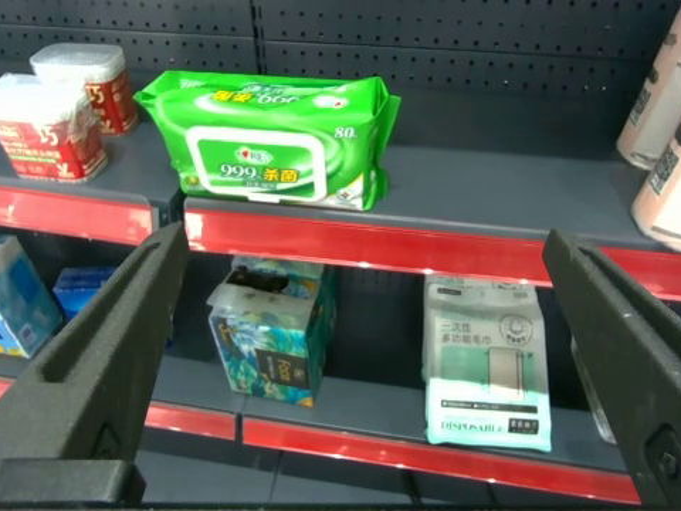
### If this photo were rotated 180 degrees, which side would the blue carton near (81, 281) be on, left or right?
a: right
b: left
a

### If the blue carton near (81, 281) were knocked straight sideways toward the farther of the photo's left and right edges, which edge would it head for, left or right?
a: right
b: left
a

